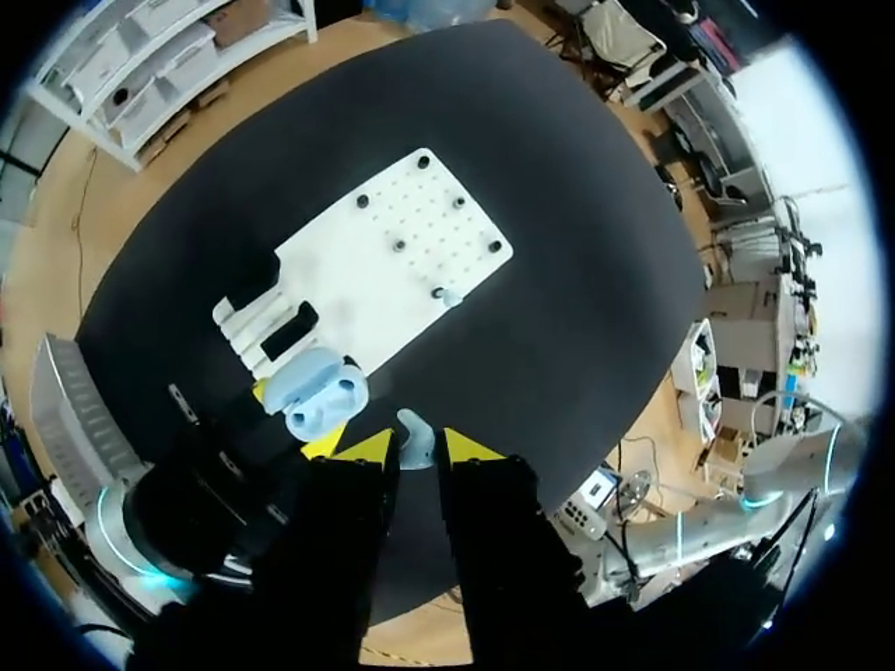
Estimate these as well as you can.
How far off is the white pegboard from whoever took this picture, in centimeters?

I'd estimate 28.1cm.

